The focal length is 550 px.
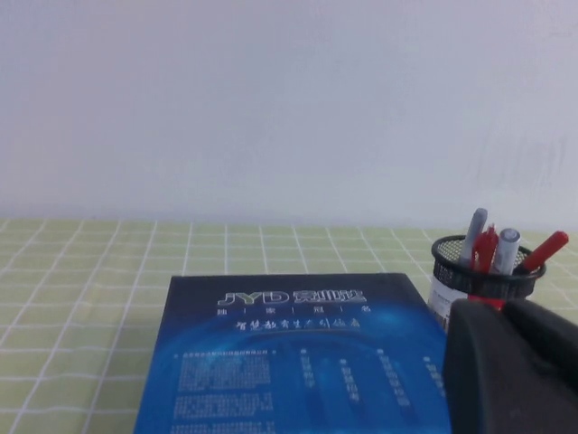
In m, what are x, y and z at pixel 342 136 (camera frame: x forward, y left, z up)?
(0.755, -0.082, 0.122)

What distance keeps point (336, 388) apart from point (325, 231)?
1.443 feet

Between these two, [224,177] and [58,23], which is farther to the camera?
[224,177]

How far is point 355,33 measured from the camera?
702 mm

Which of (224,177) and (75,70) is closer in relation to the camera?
(75,70)

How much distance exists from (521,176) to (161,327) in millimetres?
612

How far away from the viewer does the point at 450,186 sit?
31.55 inches

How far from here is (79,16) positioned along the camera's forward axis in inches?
26.07

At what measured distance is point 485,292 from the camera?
430mm

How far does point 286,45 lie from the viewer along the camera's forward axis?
69.9cm

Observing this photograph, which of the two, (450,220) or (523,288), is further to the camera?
(450,220)

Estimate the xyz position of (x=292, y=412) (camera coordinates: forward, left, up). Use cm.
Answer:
(31.7, -0.5, -10.9)

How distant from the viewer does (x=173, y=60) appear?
693mm

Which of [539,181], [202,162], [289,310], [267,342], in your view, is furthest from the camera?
[539,181]

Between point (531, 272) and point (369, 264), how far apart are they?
248 millimetres

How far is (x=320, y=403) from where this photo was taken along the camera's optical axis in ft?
1.068

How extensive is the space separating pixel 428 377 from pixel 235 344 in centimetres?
13.1

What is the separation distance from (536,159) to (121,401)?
2.168ft

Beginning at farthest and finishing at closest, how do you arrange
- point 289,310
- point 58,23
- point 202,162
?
point 202,162
point 58,23
point 289,310

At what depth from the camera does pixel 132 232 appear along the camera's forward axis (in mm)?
731

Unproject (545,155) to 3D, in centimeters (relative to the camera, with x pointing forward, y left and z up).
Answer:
(79.6, -37.9, 10.0)

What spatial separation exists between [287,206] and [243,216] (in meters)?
0.066

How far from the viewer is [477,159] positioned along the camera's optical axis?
0.789 metres
